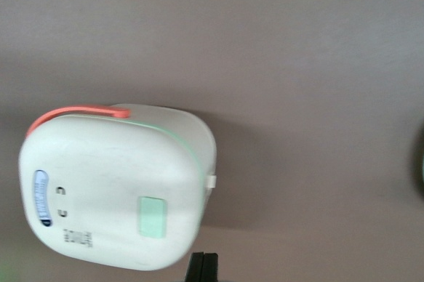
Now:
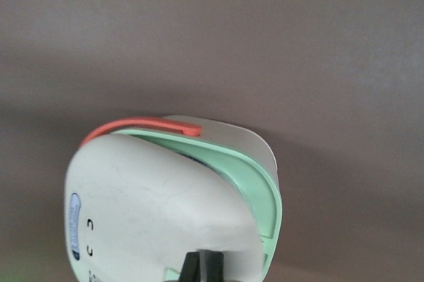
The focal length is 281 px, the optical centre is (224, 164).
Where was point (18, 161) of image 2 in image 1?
out of view
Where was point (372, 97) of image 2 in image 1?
[291, 76]
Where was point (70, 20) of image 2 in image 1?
[19, 23]
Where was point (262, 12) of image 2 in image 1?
[189, 7]
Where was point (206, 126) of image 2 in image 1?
[142, 110]
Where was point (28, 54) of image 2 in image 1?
out of view
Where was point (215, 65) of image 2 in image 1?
[154, 57]
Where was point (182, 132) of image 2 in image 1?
[112, 115]
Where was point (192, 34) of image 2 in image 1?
[130, 30]
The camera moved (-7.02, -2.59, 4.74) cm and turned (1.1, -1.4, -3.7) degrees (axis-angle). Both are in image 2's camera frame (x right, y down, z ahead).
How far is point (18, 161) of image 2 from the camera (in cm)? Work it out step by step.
In image 1: out of view, so can't triangulate
Estimated depth ~ 45.8 cm
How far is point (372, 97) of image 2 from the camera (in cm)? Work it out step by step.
In image 1: (291, 76)
Lens distortion: small
With the camera's turn undone = (291, 76) rotated by (-1.1, 1.4, 3.7) degrees = (303, 86)
Parallax in x = 303 - 372 = -69 px
Pixels from centre = 303 - 224 = 79 px
Depth = (focal length * move right - pixels from centre * move ahead) / parallax = (281 * (-7.02) - 79 * 4.74) / (-69) = (-1972.62 - 374.46) / (-69) = -2347.08 / (-69) = 34.0 cm
